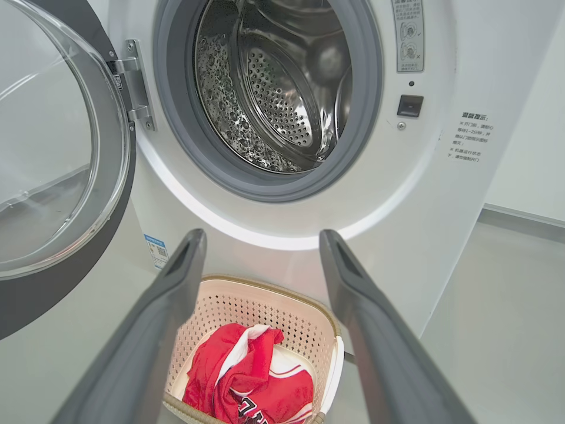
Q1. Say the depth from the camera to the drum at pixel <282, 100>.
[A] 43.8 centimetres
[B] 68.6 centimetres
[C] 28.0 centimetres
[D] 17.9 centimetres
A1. B

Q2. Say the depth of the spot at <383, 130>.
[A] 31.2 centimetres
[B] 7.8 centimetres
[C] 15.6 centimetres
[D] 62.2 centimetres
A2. A

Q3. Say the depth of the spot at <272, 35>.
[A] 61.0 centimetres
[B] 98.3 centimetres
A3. A

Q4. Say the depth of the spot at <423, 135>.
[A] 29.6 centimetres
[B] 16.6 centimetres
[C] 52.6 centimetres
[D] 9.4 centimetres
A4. A

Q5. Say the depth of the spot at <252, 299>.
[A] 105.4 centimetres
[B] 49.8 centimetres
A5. B

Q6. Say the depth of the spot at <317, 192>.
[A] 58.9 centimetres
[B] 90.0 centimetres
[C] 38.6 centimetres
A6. C

